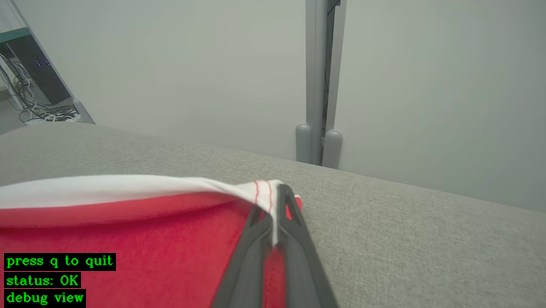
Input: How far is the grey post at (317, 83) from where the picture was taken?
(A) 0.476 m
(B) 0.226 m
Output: (A)
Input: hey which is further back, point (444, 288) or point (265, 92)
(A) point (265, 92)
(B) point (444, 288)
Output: (A)
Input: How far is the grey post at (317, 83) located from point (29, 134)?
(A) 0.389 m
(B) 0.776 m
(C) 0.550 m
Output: (C)
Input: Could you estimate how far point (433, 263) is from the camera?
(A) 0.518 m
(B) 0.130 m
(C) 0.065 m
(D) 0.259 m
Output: (B)
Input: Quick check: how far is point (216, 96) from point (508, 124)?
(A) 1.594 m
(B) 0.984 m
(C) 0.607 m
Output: (C)
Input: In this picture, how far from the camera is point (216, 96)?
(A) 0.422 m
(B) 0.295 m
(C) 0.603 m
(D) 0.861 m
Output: (C)
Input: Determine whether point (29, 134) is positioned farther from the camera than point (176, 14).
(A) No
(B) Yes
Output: (A)
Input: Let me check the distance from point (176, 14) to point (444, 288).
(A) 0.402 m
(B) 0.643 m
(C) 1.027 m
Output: (B)
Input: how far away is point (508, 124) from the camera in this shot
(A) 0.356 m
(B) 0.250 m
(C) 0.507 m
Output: (A)
